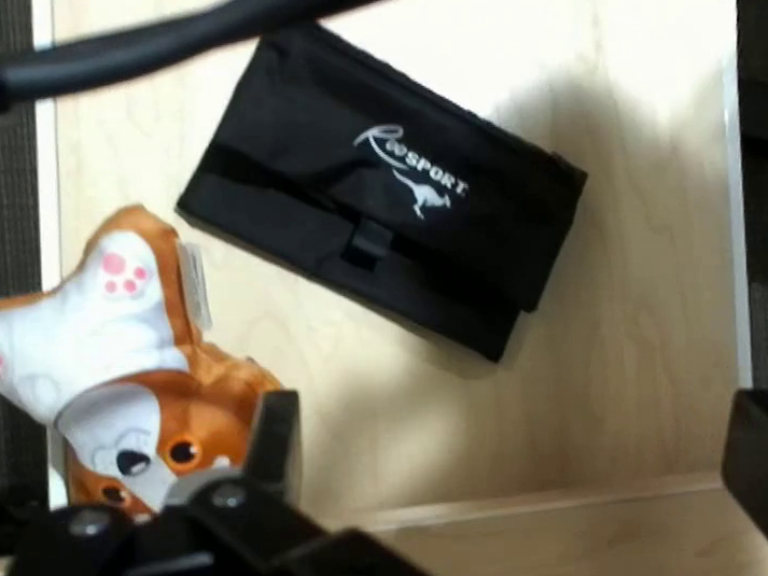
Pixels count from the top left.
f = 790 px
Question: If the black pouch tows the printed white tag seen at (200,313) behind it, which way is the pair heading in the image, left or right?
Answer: right

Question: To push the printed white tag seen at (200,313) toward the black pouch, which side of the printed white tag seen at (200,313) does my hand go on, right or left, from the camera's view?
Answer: left

